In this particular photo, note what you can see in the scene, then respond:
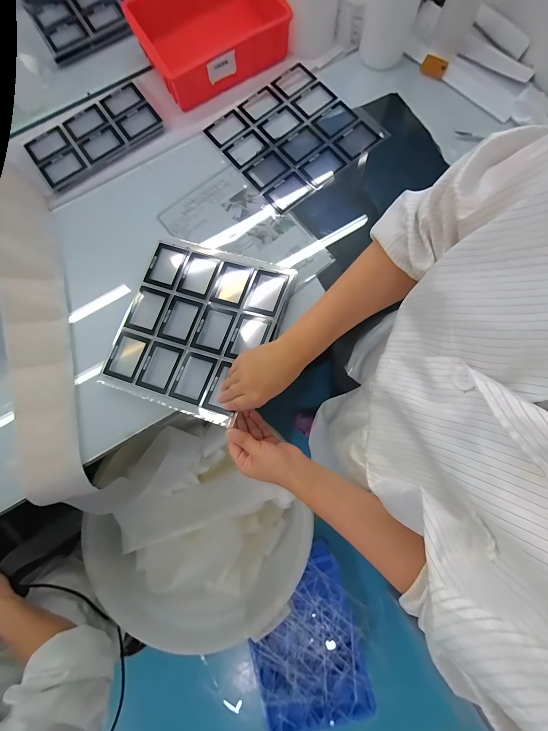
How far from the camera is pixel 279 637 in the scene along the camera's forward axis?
3.317ft

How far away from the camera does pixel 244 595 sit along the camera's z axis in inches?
30.28

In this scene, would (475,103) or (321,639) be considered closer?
(475,103)

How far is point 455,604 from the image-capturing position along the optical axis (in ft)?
0.589

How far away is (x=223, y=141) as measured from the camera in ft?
2.147

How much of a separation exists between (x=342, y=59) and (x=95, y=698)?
4.132 feet

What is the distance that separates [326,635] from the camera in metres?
1.015

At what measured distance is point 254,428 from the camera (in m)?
0.475

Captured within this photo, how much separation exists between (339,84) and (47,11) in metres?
0.689

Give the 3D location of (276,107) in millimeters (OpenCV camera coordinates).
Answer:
(7, -563, 666)

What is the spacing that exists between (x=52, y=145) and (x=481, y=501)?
94.4 cm

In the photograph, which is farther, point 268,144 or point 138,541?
point 138,541

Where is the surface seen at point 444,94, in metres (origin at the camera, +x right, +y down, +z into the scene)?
(0.366, -0.582, 0.656)

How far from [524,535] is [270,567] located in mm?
753

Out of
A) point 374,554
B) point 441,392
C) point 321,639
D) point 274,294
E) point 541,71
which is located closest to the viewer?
point 441,392

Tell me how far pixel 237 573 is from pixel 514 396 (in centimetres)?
87.7

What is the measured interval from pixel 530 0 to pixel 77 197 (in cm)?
97.8

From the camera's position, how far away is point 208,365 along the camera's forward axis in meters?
0.526

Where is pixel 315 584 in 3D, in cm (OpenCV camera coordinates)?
(14.0, 73.7, 102.8)

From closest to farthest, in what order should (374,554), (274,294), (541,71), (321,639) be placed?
(374,554)
(274,294)
(541,71)
(321,639)

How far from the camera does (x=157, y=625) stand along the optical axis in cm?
69.5

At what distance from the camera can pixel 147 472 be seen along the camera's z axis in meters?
0.833
